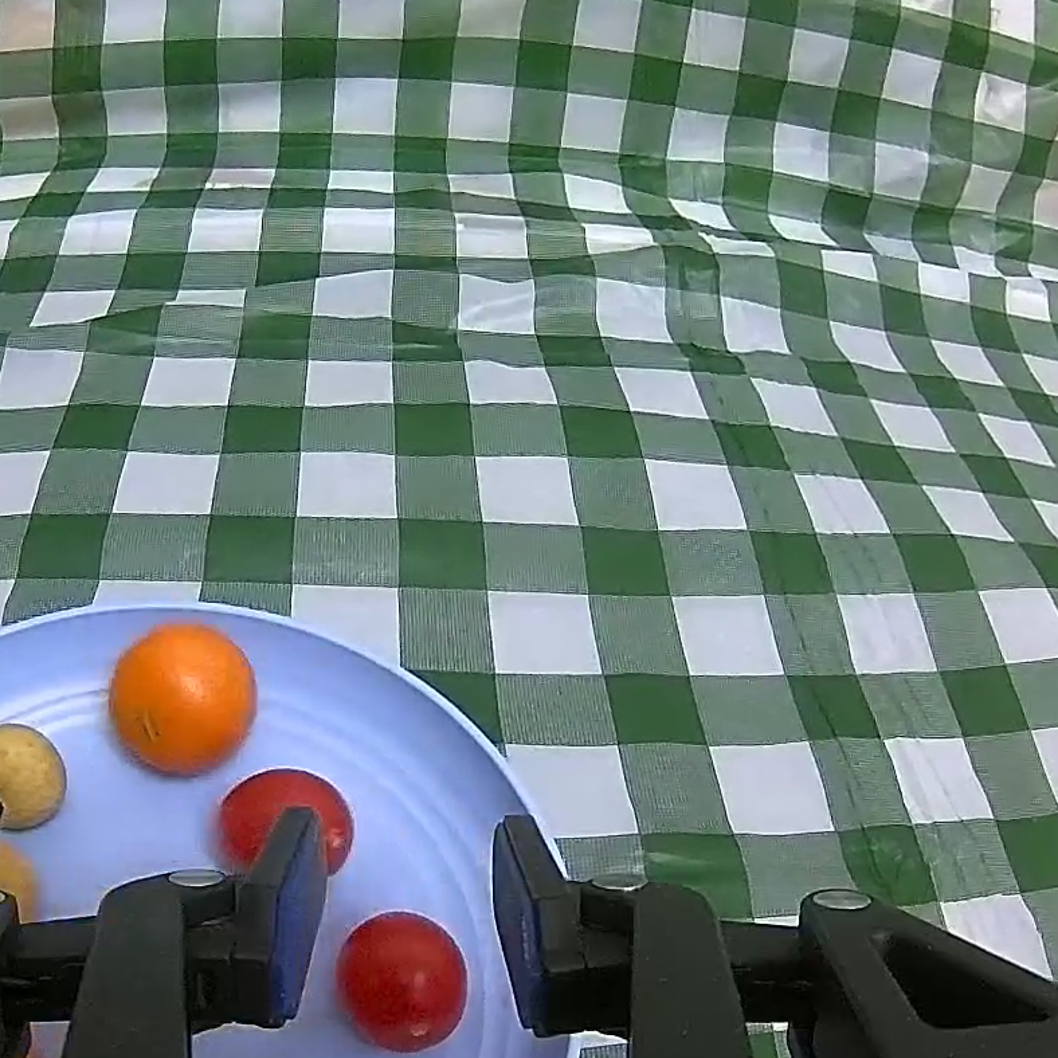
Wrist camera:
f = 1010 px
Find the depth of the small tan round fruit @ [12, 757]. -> Approx. 23.8 cm
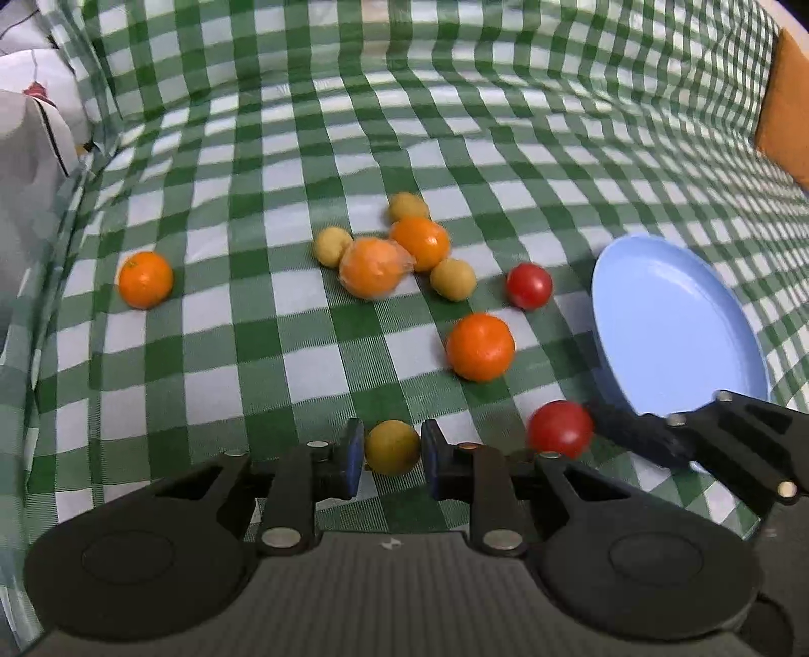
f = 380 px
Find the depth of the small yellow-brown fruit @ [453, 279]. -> Approx. 23.4 cm
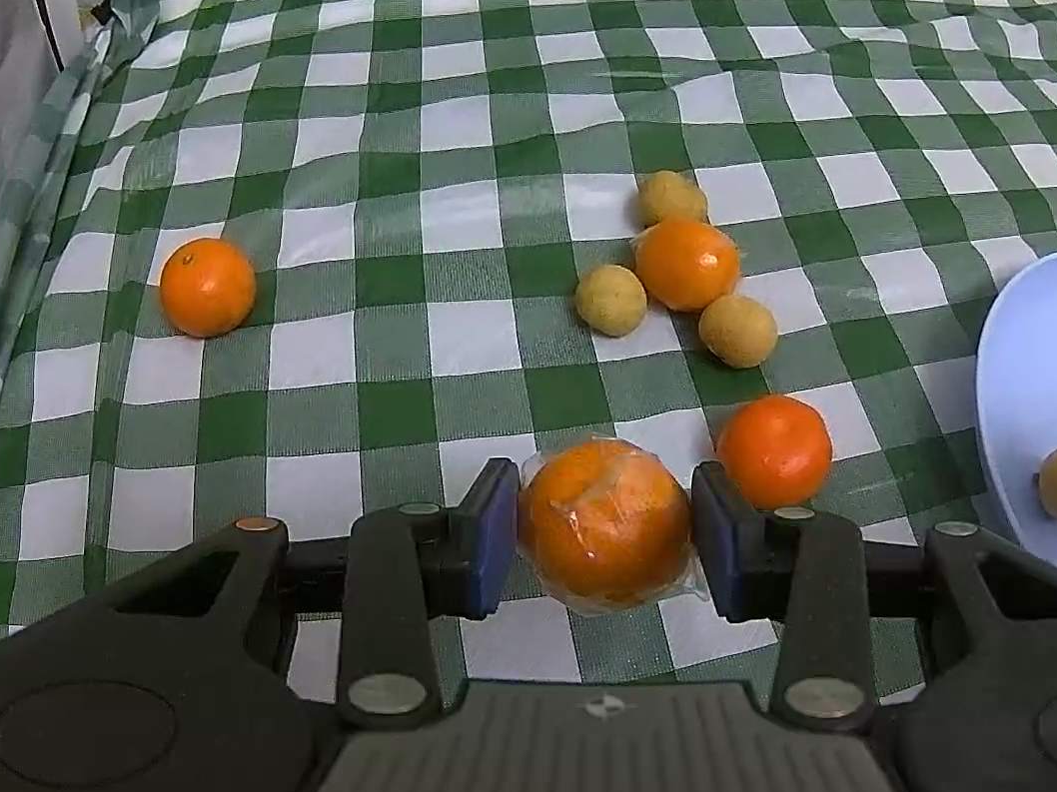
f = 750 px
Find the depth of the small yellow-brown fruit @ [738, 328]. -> Approx. 27.2 cm
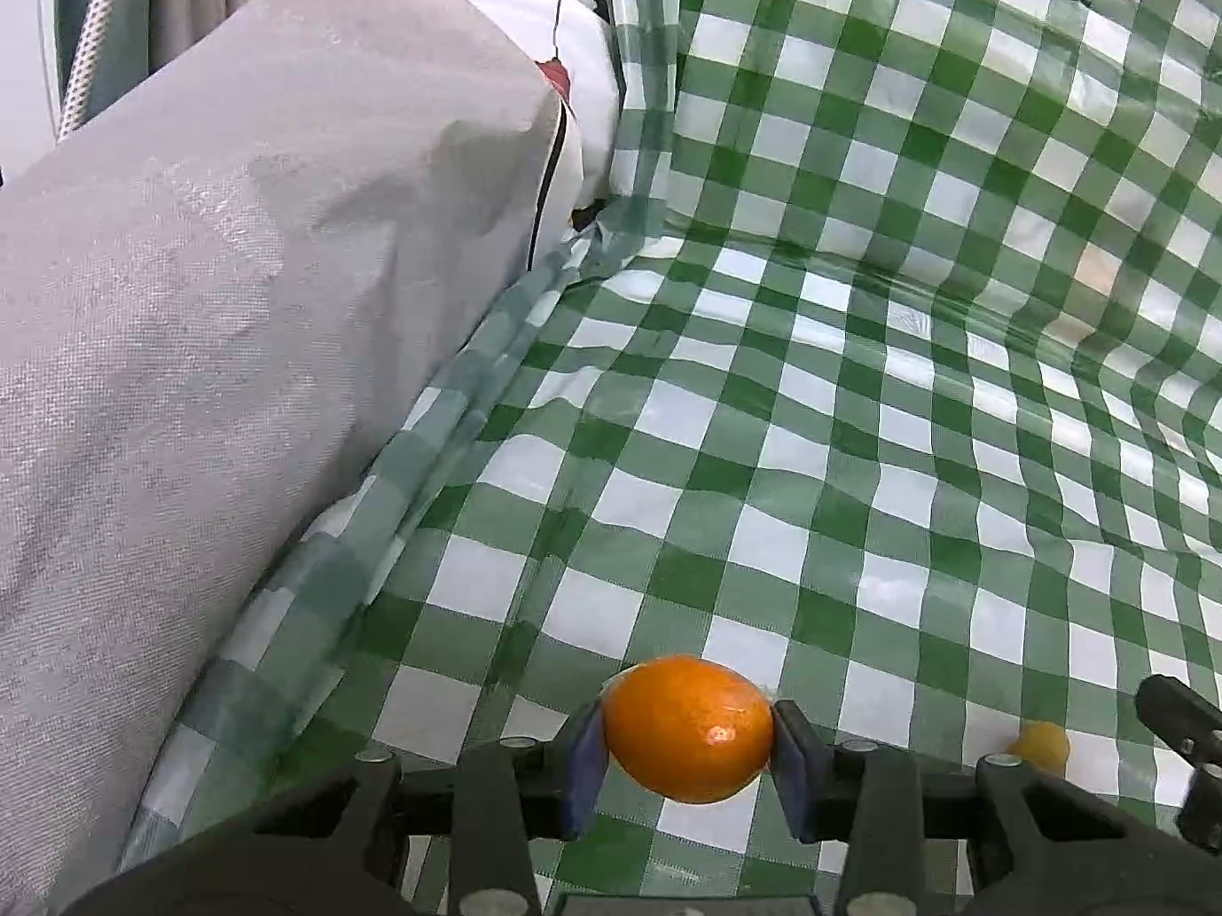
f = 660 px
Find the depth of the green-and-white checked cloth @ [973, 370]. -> Approx. 41.5 cm
